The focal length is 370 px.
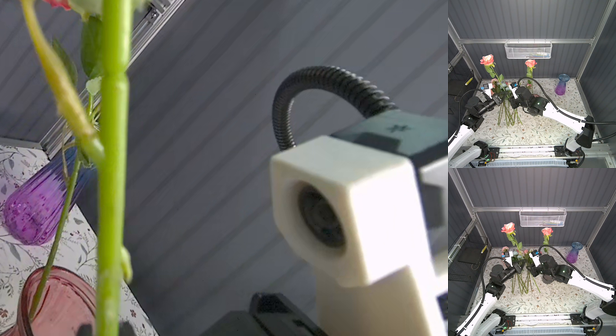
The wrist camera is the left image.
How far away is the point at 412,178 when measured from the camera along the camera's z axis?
4.23 inches

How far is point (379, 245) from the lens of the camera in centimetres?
11.0

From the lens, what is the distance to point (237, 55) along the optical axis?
83.0 centimetres

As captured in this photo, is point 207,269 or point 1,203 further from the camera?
point 207,269

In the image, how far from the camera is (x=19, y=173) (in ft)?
2.319

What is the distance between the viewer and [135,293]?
86.7cm

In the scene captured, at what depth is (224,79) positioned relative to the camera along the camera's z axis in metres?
0.835

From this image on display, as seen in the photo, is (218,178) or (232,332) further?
(218,178)

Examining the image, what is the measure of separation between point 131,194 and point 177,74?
0.935 ft

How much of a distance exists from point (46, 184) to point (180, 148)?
0.343 metres

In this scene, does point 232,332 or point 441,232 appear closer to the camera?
point 441,232

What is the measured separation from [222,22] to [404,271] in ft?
2.601

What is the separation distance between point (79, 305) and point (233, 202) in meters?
0.521

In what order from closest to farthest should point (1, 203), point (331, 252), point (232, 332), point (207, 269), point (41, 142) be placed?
point (331, 252), point (232, 332), point (1, 203), point (207, 269), point (41, 142)

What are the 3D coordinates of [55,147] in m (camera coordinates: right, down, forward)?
(-0.445, -0.048, 0.917)

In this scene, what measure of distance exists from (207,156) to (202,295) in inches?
10.86

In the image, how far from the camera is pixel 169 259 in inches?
33.54

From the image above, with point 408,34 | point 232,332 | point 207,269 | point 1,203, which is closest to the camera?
point 232,332

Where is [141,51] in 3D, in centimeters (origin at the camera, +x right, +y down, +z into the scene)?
(-19.7, -26.5, 88.1)

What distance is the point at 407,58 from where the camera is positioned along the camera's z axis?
0.769m

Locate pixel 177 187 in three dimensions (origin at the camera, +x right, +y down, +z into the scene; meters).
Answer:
(-0.109, 0.040, 0.853)

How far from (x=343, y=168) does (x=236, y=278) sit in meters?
0.741

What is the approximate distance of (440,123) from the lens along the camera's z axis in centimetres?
12.0
